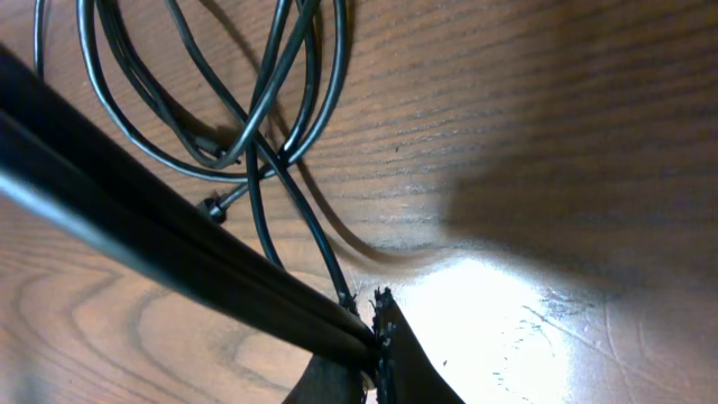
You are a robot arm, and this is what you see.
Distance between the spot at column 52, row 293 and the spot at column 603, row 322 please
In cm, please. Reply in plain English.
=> I get 38.9 cm.
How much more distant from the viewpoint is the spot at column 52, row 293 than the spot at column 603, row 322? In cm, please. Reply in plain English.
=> The spot at column 52, row 293 is farther by 20.0 cm.
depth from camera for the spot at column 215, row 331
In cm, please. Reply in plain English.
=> I'd estimate 20.0 cm.
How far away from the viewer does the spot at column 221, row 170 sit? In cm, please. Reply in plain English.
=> Somewhere near 16.9 cm.
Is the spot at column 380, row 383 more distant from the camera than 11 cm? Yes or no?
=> no
